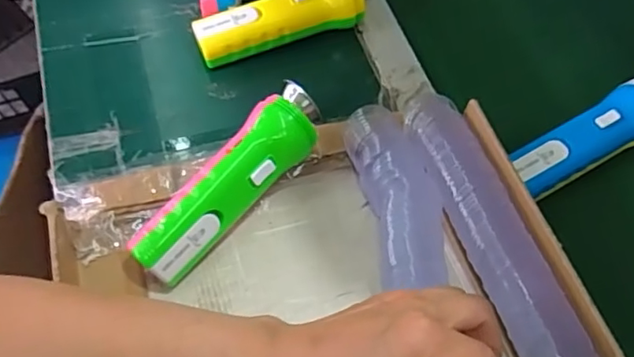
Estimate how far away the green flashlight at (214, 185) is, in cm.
42.7
